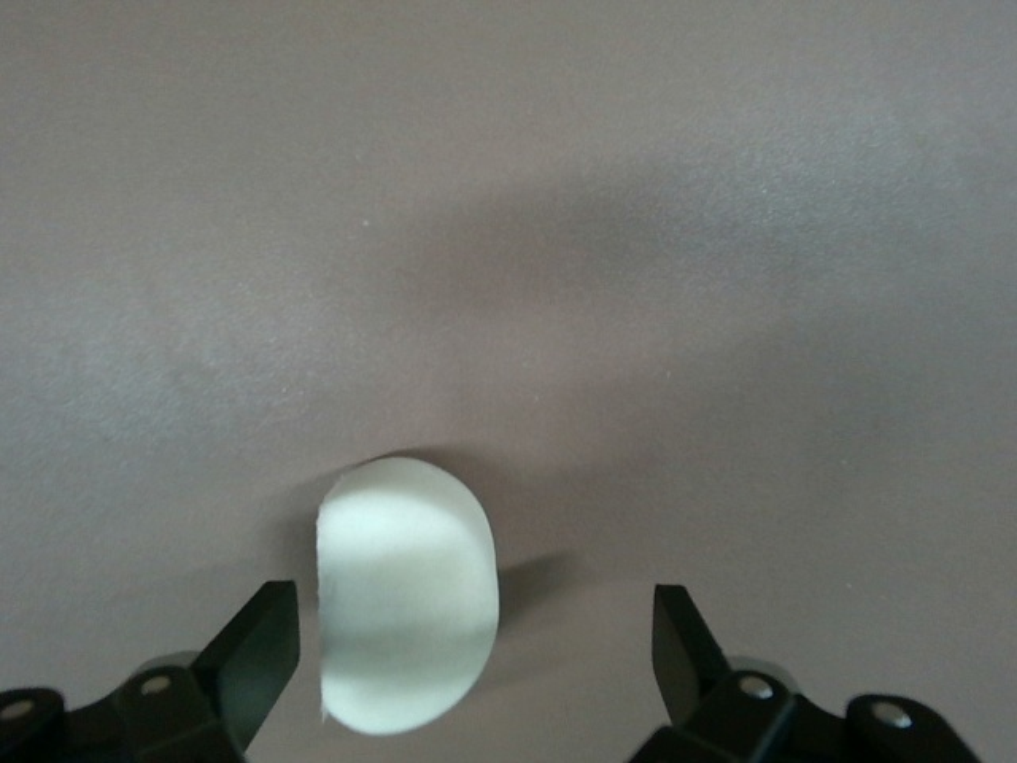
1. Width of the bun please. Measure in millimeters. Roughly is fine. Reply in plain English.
For the bun, the width is 44 millimetres.
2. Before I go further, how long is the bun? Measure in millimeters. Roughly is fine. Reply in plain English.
The maximum extent of the bun is roughly 67 millimetres.
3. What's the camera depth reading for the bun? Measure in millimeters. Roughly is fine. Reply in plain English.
The camera is separated from the bun by 145 millimetres.
